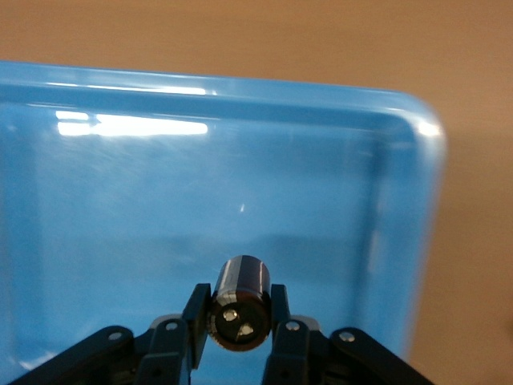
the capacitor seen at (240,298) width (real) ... 27 millimetres
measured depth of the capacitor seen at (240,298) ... 134 millimetres
